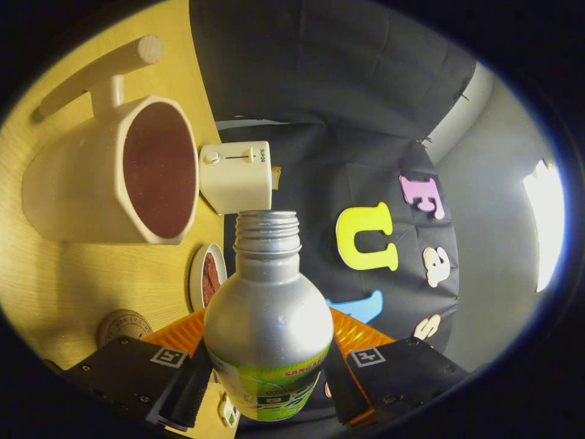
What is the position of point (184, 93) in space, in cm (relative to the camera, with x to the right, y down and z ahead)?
(-26.4, -39.0, 36.6)

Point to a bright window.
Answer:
(543,219)

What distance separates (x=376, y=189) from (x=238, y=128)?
778mm

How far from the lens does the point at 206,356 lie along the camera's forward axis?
7.1 cm

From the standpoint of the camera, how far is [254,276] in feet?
0.269

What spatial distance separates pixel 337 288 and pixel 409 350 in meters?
0.697

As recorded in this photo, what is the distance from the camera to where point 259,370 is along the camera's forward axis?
0.206 feet

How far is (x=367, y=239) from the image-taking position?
81.1cm

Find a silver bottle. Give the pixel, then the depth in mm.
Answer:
(267,317), 72 mm

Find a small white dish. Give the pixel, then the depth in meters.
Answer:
[207, 277], 0.365 meters

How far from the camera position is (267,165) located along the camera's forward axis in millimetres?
416

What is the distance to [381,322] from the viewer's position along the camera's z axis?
2.263 ft

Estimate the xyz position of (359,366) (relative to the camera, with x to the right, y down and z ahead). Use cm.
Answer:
(3.1, 6.9, 5.7)

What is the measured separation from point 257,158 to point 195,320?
0.386m

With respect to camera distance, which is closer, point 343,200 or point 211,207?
point 211,207

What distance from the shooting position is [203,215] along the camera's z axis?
468 millimetres

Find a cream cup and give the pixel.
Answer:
(108,177)

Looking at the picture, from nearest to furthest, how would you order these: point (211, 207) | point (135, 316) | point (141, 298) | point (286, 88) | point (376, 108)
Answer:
1. point (135, 316)
2. point (141, 298)
3. point (211, 207)
4. point (286, 88)
5. point (376, 108)

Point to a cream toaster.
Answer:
(236,177)

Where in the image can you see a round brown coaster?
(124,326)

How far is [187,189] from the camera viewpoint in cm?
12.4

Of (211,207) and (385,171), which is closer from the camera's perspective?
(211,207)

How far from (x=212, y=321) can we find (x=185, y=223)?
2.74 inches
